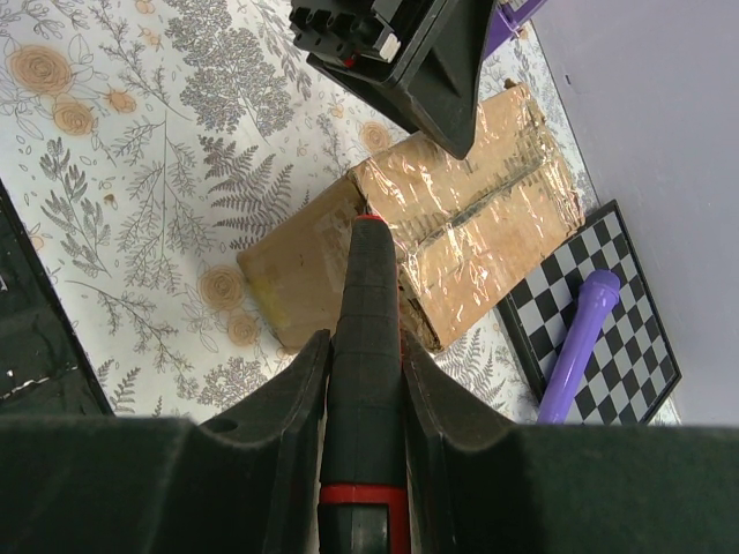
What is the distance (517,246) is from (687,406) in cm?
70.3

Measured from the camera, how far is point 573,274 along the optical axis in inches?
24.30

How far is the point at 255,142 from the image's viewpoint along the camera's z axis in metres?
0.43

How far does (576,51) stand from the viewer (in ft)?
2.25

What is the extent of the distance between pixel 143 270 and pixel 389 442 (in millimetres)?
327

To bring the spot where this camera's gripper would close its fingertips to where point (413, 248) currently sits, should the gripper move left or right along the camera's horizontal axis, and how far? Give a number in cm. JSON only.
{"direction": "right", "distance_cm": 2.4}

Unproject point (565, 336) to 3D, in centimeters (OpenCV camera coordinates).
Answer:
(25.5, 7.1, 58.9)

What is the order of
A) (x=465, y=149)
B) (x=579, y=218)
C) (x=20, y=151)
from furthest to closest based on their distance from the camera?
(x=20, y=151) → (x=579, y=218) → (x=465, y=149)

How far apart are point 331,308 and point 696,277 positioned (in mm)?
637

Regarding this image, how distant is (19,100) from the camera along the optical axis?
0.34m

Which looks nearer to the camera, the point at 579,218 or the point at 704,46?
the point at 579,218

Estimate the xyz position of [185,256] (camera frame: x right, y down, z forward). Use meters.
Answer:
(-0.156, -0.021, 0.382)

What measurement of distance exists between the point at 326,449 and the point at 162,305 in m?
0.31

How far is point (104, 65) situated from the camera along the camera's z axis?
1.209ft

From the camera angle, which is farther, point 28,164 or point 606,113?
point 606,113

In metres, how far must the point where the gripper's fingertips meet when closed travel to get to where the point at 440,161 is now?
0.14

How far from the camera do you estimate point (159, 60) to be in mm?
393

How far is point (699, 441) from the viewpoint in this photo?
3.3cm

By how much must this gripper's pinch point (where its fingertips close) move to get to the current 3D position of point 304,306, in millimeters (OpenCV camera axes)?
(-47, -1, 187)

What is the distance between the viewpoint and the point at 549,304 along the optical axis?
58.2 cm

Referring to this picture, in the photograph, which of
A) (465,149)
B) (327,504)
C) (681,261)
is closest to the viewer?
(327,504)

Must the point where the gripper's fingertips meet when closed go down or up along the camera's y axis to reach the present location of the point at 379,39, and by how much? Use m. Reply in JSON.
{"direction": "up", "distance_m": 0.111}

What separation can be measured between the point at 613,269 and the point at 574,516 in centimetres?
73.3

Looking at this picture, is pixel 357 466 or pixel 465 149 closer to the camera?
pixel 357 466

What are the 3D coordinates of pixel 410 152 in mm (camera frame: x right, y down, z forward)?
(22, -69, 242)

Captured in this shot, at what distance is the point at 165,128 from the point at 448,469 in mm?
411

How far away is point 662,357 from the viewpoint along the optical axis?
0.71 m
